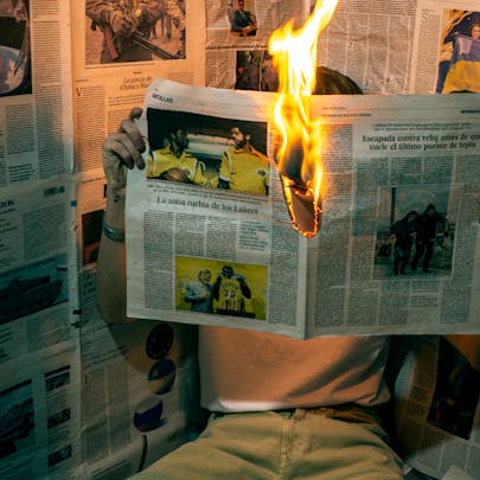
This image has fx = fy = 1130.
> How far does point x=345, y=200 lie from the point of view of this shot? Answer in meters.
1.8 metres.
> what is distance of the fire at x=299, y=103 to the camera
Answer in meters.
1.7 metres.
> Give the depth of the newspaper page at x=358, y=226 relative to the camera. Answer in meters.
1.8 metres.
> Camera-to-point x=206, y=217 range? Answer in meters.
1.8 metres.
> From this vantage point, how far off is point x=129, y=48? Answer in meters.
2.0 metres.
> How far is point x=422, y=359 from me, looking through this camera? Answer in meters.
2.3 metres.
